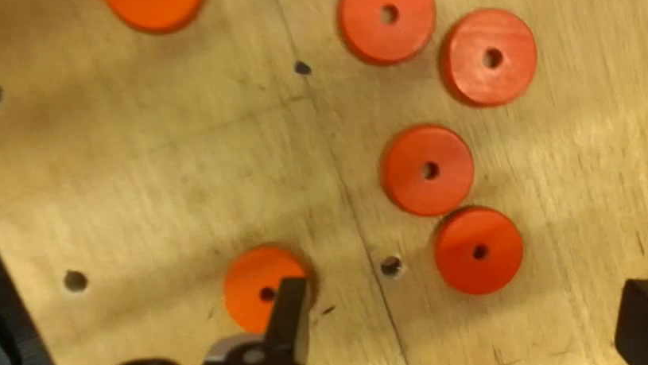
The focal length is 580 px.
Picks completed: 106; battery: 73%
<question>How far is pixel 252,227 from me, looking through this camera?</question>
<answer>Depth: 0.238 m.</answer>
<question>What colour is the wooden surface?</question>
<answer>The wooden surface is light brown.</answer>
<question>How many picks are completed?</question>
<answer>106 picks are completed.</answer>
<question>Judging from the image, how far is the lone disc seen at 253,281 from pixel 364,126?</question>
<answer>Roughly 0.076 m in a straight line.</answer>
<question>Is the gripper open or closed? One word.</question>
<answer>Open</answer>
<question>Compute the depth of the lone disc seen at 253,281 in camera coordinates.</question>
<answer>Maybe 0.231 m.</answer>
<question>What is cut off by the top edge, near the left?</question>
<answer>It is a round orange disc.</answer>
